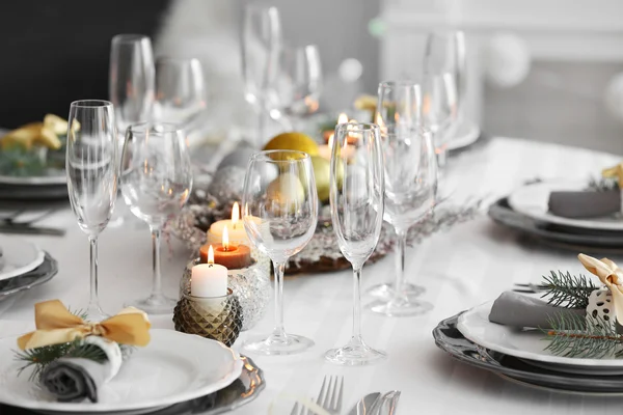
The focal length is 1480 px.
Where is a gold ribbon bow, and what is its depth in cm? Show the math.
Position in the image: (79, 328)
Opposite edges: (18, 338), (150, 326)
Apparent size = sqrt((150 - 18)^2 + (338 - 326)^2) = 133 px
Real size: about 11.7 cm
Distance from the camera = focal length * real size / apparent size = 1480 * 11.7 / 133 = 130.2 cm
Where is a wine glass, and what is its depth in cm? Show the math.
Position in the image: (356, 218)
Opposite edges: (354, 363), (356, 125)
Apparent size = sqrt((356 - 354)^2 + (363 - 125)^2) = 238 px
Real size: about 22.5 cm
Distance from the camera = focal length * real size / apparent size = 1480 * 22.5 / 238 = 139.9 cm
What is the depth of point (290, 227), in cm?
140.0
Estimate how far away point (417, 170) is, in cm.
155.6
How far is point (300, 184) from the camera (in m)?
1.39
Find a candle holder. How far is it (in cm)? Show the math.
Position in the image: (242, 288)
Opposite edges: (184, 272), (270, 297)
Apparent size = sqrt((270 - 184)^2 + (297 - 272)^2) = 90 px
Real size: about 9.2 cm
Distance from the camera = focal length * real size / apparent size = 1480 * 9.2 / 90 = 151.3 cm
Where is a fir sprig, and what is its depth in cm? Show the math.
Position in the image: (567, 289)
Opposite edges: (544, 286), (596, 288)
Apparent size = sqrt((596 - 544)^2 + (288 - 286)^2) = 52 px
Real size: about 5.0 cm
Distance from the camera = focal length * real size / apparent size = 1480 * 5.0 / 52 = 142.3 cm
